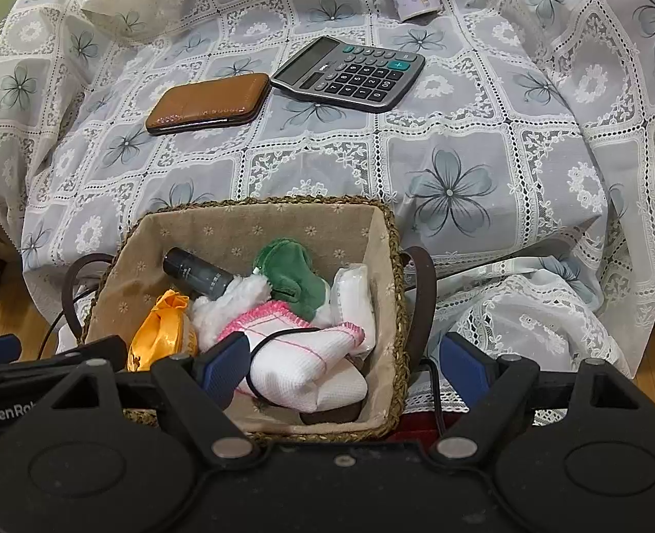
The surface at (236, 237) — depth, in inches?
13.2 in.
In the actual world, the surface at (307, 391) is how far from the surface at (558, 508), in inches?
I'd say 6.9 in.
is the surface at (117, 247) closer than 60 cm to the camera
Yep.
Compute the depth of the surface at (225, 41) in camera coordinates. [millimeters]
Approximately 526 mm.
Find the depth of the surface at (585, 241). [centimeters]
The depth is 27.5 cm.
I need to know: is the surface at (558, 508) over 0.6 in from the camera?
Yep.
